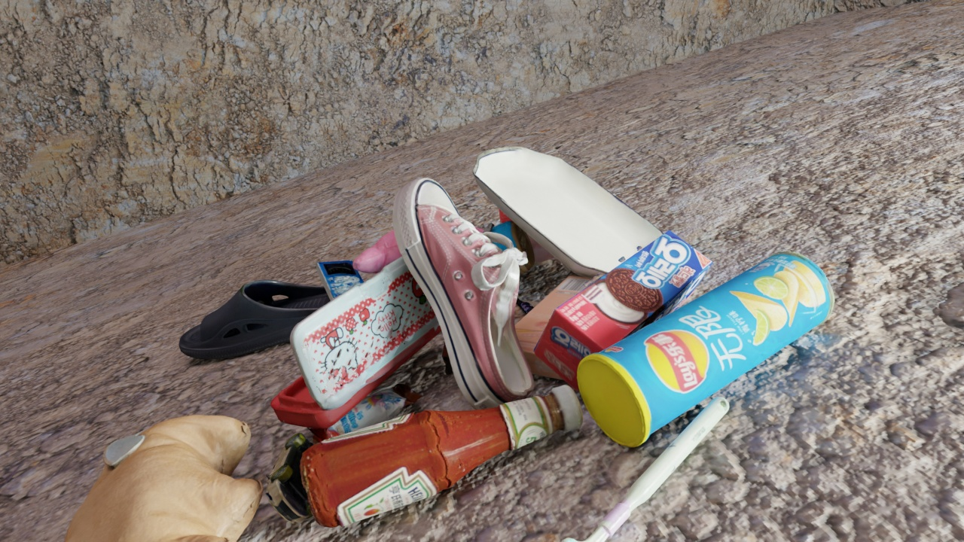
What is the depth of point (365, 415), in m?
0.607
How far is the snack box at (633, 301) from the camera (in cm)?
62.1
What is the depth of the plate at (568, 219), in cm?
81.9
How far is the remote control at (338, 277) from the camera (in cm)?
89.4
